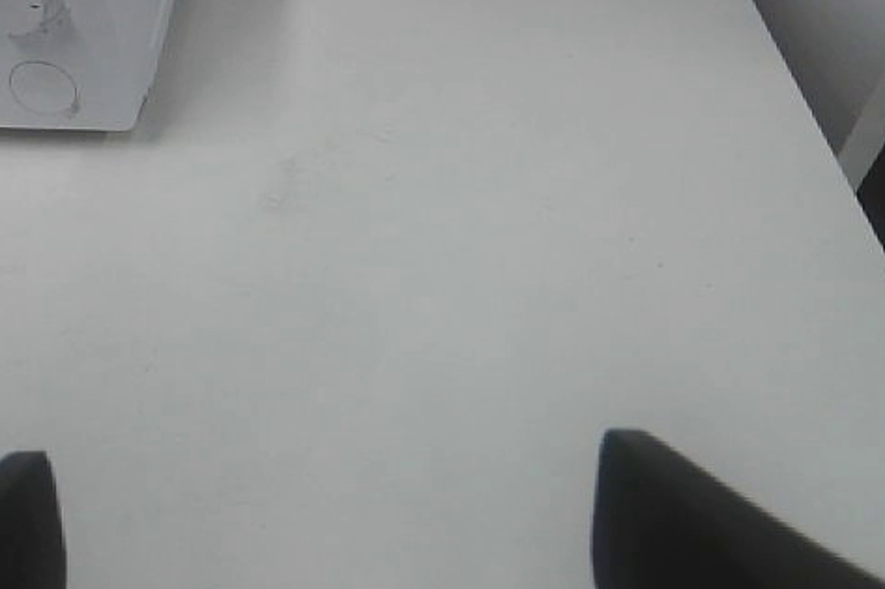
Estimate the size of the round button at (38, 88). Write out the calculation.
True size ≈ 3.5 cm
Opposite edges: (12, 88), (75, 88)
Apparent size = 75 - 12 = 63 px
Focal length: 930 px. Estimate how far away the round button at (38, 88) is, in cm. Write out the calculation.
Distance from the camera = focal length · true size / apparent size = 930 · 3.5 / 63 = 51.7 cm
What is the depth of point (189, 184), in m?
0.518
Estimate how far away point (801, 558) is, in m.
0.093
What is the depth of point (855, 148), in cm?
60.3
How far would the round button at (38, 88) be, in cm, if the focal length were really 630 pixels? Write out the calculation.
Distance from the camera = focal length · true size / apparent size = 630 · 3.5 / 63 = 35.0 cm
